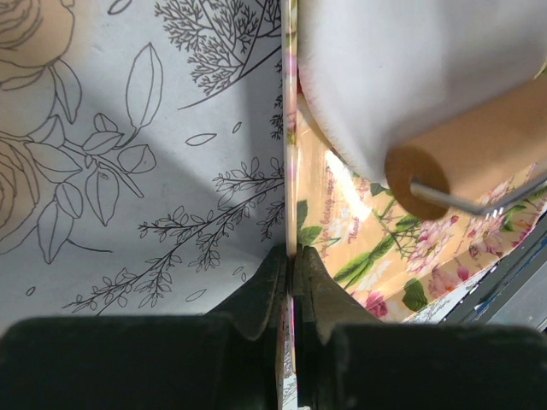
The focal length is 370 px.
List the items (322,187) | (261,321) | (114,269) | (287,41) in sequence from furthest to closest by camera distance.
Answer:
1. (322,187)
2. (114,269)
3. (287,41)
4. (261,321)

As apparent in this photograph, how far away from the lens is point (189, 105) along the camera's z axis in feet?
0.33

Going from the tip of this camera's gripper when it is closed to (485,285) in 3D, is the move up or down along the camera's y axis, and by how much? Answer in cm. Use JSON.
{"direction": "down", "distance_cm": 5.6}

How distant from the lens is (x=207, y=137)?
0.11 meters

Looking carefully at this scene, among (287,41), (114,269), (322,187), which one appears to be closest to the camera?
(287,41)

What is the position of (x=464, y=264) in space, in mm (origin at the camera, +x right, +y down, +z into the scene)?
(131, 41, 243)

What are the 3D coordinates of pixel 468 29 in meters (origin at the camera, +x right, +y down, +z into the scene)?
(0.068, -0.061, 0.124)

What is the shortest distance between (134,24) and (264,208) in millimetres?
71

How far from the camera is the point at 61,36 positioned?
0.257 feet

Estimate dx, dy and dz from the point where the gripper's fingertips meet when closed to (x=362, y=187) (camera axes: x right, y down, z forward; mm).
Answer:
(28, -27, -1)

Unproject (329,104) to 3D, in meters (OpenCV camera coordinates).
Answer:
(0.017, -0.031, 0.111)

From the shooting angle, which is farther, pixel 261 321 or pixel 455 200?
pixel 455 200

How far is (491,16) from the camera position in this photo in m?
0.13

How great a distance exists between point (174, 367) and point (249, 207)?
99mm

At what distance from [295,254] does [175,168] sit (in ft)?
0.16

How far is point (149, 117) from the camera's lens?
96 millimetres

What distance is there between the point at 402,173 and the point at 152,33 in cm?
9.0

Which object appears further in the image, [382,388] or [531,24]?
[531,24]

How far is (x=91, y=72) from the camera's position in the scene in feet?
0.28

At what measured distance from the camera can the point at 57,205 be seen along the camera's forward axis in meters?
0.10

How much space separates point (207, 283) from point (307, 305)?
0.211 ft

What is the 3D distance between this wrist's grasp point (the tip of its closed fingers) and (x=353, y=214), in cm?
3.1

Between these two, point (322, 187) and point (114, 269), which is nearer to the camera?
point (114, 269)

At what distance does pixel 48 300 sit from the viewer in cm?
10.9

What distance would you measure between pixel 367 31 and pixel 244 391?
99mm

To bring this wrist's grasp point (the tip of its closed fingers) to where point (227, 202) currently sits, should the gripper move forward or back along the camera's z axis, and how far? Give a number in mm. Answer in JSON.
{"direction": "back", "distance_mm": 25}

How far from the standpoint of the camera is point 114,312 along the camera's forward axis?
124 mm
